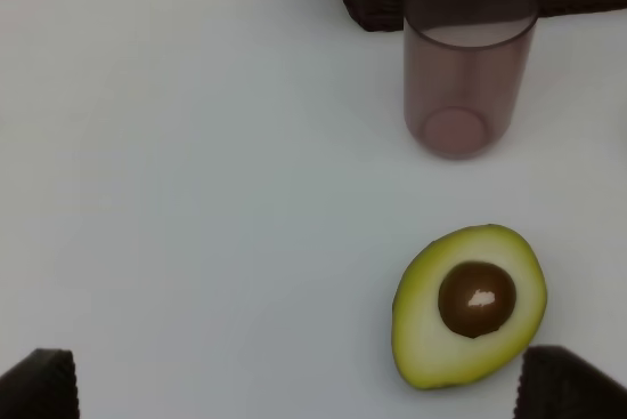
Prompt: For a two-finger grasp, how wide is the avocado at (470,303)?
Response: around 69 mm

